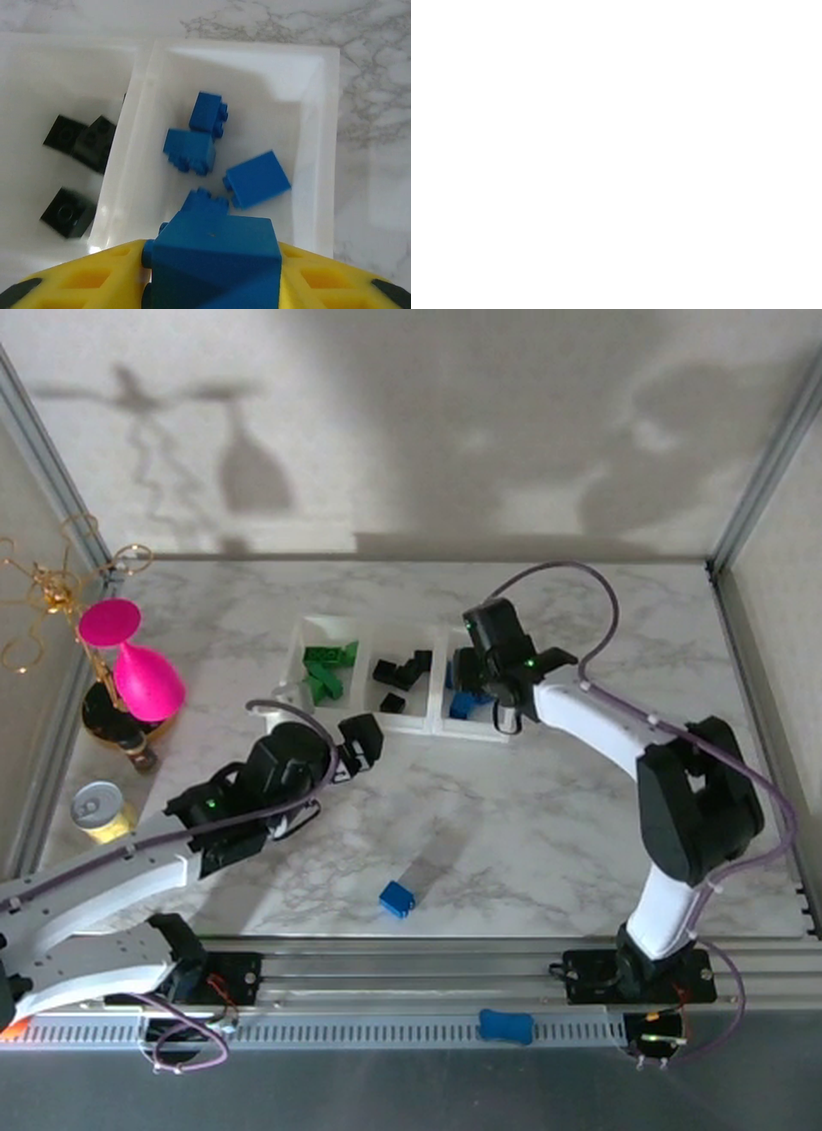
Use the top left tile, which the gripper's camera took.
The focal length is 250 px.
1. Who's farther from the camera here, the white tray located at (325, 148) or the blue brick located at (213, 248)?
It's the white tray.
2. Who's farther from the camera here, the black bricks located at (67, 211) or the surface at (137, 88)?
It's the black bricks located at (67, 211).
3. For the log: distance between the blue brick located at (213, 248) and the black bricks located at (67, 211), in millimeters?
I get 176 millimeters.
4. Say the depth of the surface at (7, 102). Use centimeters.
Close to 19 centimeters.
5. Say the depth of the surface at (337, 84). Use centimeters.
It's about 15 centimeters away.
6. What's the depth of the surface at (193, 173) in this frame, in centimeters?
Maybe 22 centimeters.
